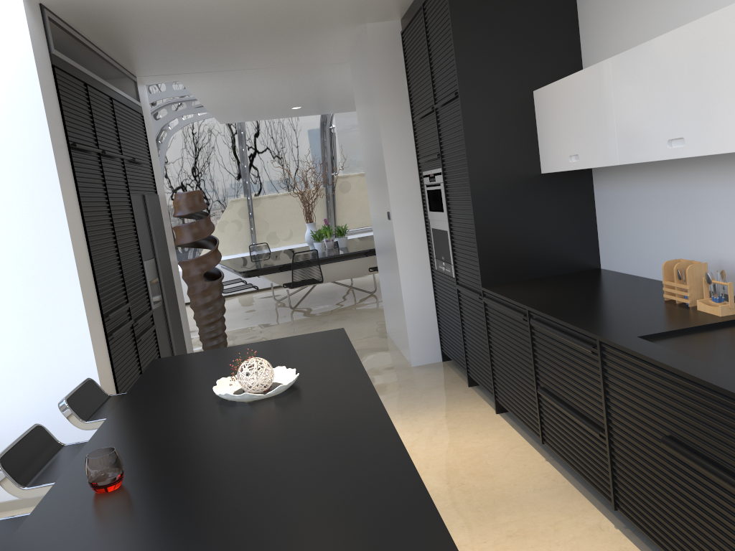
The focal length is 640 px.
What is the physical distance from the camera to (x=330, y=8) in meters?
4.63

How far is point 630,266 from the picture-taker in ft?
12.5

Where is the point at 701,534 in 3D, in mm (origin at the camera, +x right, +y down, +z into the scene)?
(1103, 854, 2102)

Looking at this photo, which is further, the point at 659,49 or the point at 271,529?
the point at 659,49

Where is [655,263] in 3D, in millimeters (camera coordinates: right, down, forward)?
(1607, -66, 3551)

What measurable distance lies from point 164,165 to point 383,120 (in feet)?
21.6

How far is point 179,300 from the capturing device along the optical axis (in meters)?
6.40

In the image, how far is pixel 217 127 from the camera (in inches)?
434

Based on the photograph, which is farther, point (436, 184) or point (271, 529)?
point (436, 184)

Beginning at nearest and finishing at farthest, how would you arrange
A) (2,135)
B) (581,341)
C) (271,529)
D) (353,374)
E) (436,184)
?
(271,529)
(353,374)
(581,341)
(2,135)
(436,184)

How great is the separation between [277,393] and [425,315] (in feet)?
10.7

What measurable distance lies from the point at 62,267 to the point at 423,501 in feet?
9.67

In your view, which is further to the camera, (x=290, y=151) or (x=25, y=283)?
(x=290, y=151)

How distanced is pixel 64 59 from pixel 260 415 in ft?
9.68

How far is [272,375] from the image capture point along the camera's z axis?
8.11ft

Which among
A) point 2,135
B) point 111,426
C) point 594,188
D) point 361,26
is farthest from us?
point 361,26

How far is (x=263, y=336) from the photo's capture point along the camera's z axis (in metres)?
7.74

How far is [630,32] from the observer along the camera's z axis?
11.3 ft

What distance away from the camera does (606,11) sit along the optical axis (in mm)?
3652

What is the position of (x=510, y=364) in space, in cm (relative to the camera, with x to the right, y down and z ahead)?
(85, 53, 379)

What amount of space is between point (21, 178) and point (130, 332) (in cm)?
138

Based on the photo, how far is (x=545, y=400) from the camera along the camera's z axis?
10.9 feet

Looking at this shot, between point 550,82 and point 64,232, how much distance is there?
3053mm
